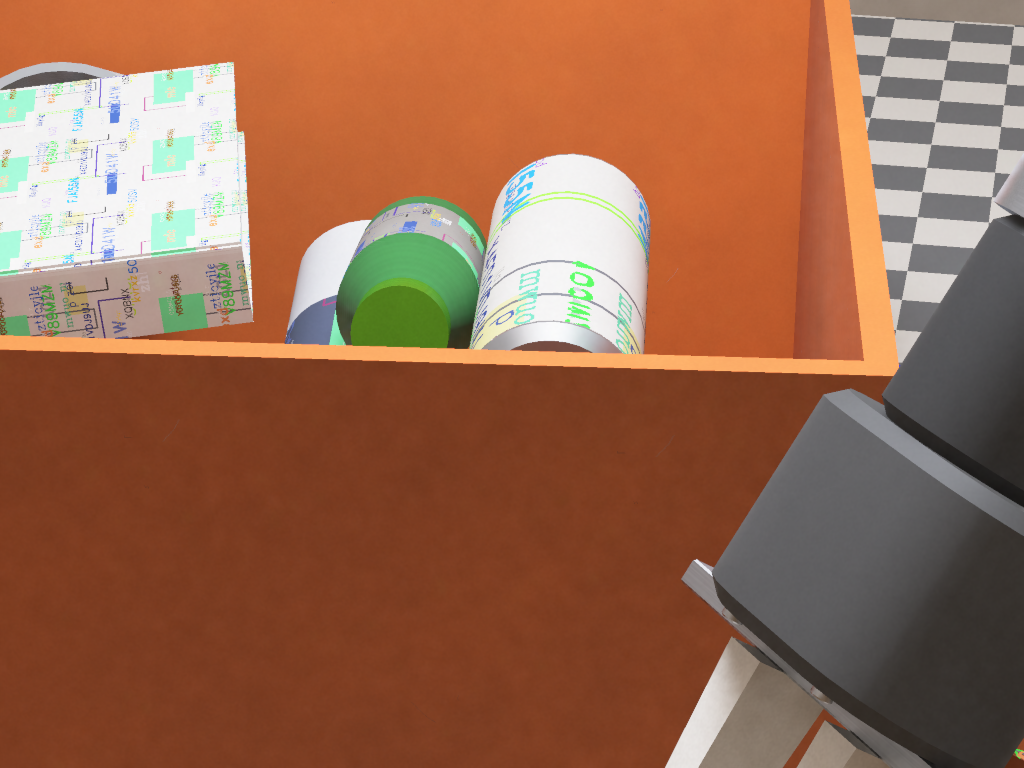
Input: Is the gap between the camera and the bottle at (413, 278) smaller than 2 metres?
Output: Yes
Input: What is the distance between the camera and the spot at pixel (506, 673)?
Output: Approx. 0.740 metres
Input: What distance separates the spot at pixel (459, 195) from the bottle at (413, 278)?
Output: Approx. 0.207 metres
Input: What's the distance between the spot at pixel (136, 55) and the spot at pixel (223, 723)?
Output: Approx. 0.405 metres
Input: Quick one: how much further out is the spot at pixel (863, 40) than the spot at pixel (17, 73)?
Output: Approx. 0.630 metres
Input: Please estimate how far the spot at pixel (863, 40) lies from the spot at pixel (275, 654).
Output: Approx. 0.948 metres
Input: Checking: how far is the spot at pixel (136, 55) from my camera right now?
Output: Approx. 1.091 metres
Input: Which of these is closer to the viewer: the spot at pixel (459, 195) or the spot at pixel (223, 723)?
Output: The spot at pixel (223, 723)
